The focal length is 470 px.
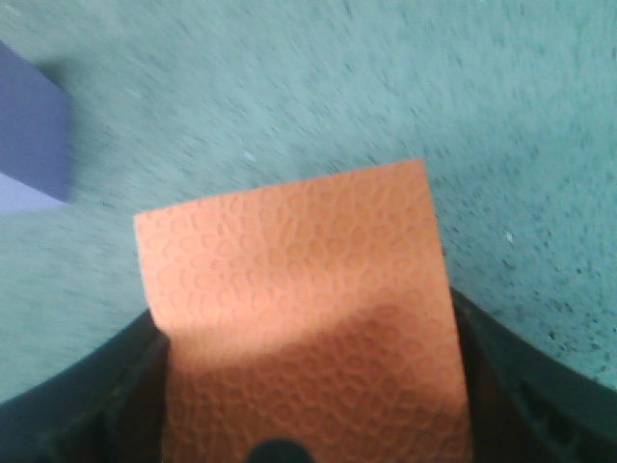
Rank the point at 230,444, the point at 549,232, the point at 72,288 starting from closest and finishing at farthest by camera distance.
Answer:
the point at 230,444
the point at 549,232
the point at 72,288

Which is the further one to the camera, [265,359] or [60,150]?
[60,150]

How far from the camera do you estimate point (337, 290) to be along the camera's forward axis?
3.64 inches

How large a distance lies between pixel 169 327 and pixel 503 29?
0.213 m

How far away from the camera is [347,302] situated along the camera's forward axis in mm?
92

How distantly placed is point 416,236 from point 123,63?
0.214 m

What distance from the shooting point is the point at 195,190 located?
0.231m

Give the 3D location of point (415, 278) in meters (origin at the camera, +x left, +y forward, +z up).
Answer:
(-0.021, 0.093, -0.013)

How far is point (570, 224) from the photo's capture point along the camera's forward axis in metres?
0.203

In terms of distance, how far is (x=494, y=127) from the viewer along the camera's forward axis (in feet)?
0.716

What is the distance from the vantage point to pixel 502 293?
20.0 centimetres

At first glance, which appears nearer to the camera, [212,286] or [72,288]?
[212,286]

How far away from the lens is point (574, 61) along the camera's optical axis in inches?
8.70

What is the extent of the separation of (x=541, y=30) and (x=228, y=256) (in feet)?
0.677

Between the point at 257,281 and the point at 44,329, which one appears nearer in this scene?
the point at 257,281

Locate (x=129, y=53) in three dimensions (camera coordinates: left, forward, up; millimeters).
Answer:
(95, 252, 83)

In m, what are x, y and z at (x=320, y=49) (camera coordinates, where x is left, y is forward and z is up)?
(-0.006, 0.240, 0.081)

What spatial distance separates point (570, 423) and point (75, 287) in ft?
0.711

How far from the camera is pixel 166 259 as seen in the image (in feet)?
0.310

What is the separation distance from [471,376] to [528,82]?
175mm

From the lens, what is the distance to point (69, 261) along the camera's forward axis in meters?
0.228

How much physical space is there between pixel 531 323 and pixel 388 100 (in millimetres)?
117

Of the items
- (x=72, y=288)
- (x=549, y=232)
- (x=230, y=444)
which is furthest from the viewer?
(x=72, y=288)
